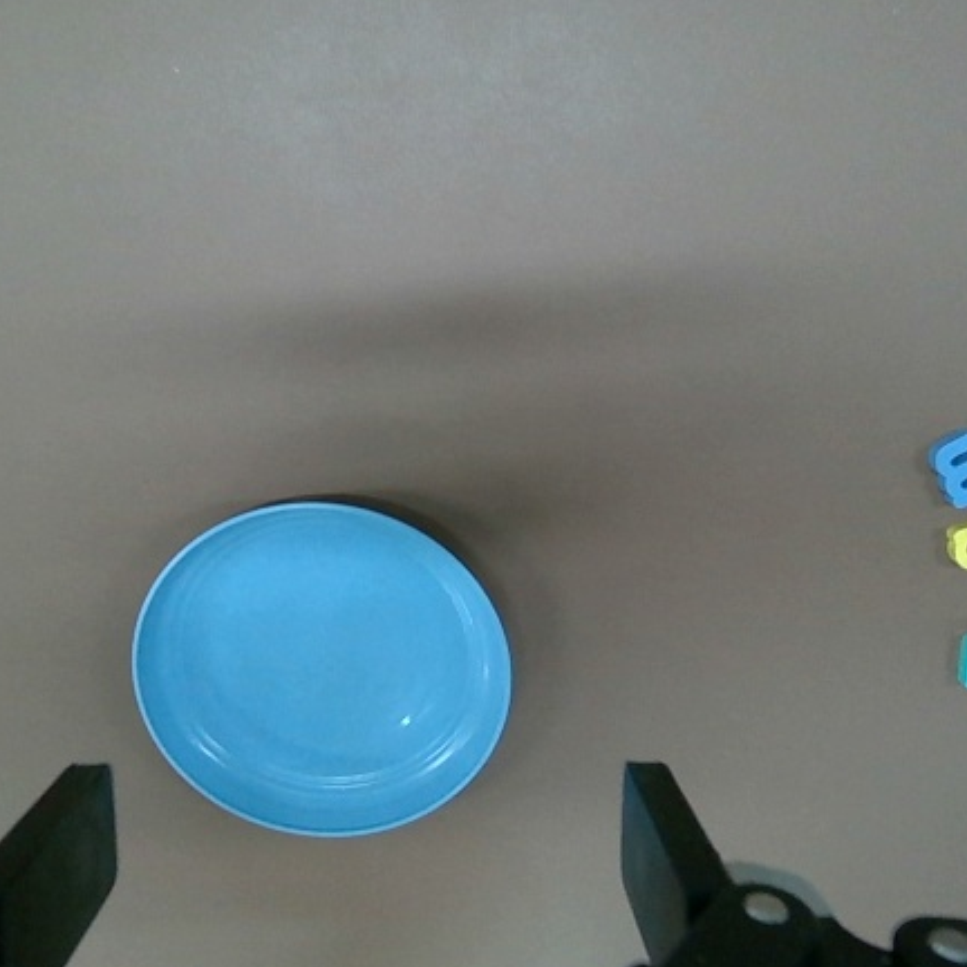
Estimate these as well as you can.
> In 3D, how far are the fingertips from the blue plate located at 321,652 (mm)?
~311 millimeters
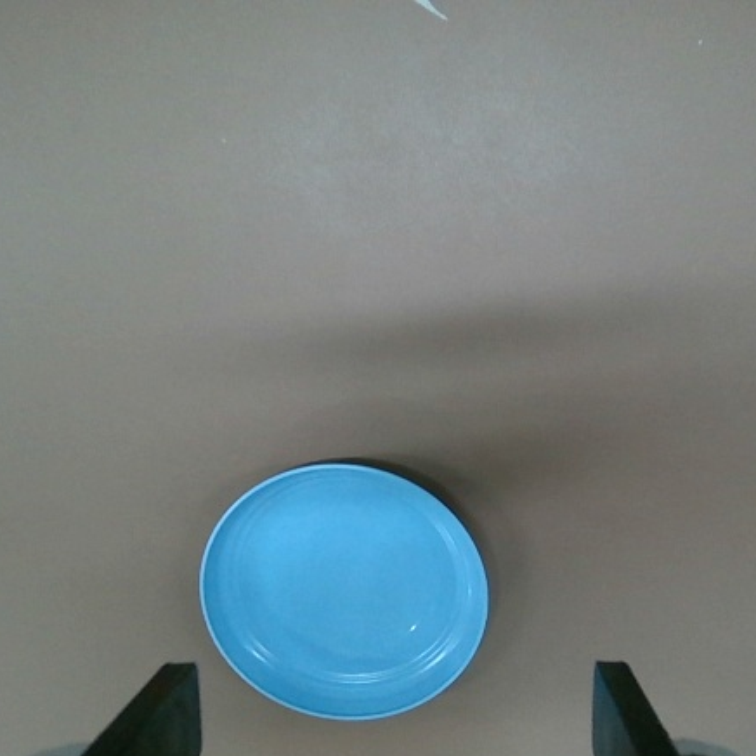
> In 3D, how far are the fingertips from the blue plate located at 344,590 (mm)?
~325 millimeters
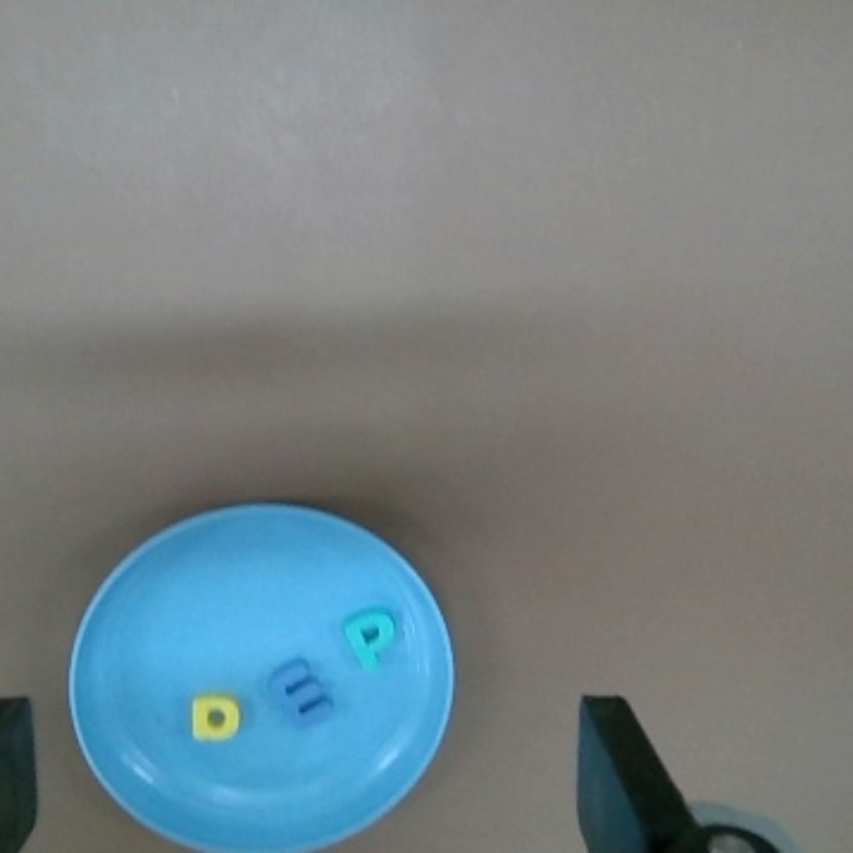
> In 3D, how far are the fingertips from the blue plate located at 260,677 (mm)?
~353 millimeters
